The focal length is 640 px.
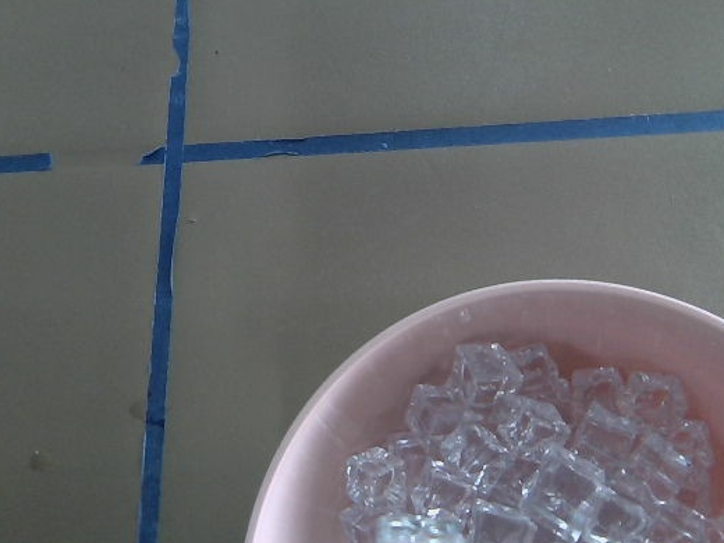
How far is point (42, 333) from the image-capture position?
0.34 meters

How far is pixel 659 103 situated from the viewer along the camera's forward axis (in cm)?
31.3

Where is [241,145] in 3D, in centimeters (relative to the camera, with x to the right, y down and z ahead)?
(-6.5, -6.8, 34.3)

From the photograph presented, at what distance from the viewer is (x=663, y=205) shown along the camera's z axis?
0.30 meters

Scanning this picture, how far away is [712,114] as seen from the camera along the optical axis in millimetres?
308

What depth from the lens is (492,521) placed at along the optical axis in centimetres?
24.4

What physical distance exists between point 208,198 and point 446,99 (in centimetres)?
13.5

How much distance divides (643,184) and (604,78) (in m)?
0.06

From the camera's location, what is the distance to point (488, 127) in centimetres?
32.4

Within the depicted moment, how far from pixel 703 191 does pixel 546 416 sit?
5.49 inches

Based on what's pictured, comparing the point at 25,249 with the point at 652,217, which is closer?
the point at 652,217

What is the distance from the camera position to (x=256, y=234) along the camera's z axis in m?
0.33

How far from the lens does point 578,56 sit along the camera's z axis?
1.060 ft

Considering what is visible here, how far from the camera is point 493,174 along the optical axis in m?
0.32

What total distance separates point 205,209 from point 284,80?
8.2 centimetres

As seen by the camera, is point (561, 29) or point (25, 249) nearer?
point (561, 29)

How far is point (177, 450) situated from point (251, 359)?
5.7 centimetres

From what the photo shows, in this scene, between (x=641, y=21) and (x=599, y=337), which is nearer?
(x=599, y=337)

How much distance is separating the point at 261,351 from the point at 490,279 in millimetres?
119

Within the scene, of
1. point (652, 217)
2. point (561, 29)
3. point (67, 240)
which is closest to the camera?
point (652, 217)

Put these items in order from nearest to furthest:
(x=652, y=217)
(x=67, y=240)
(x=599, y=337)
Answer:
(x=599, y=337)
(x=652, y=217)
(x=67, y=240)

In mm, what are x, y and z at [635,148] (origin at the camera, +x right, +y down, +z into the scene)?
(133, -60, 311)

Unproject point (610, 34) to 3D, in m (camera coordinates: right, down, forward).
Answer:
(0.126, -0.121, 0.322)
